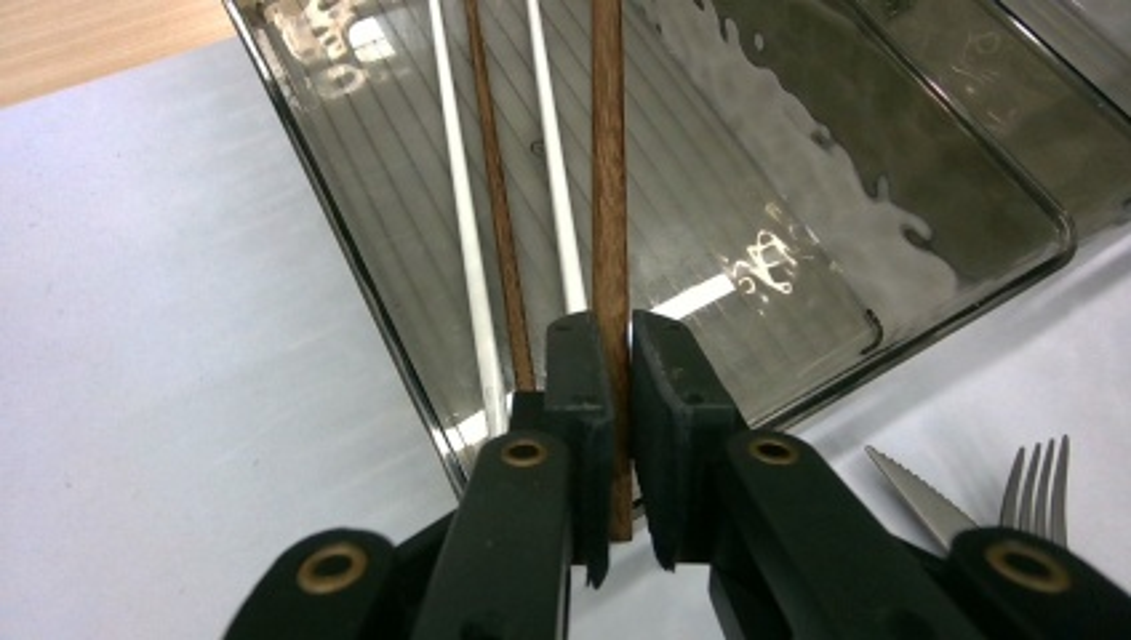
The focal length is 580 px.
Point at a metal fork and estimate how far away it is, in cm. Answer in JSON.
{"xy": [1030, 513], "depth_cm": 18.8}
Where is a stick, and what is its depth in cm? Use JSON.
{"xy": [492, 158], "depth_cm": 22.0}
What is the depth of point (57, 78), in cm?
25.1
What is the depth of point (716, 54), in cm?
24.3
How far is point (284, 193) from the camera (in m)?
0.218
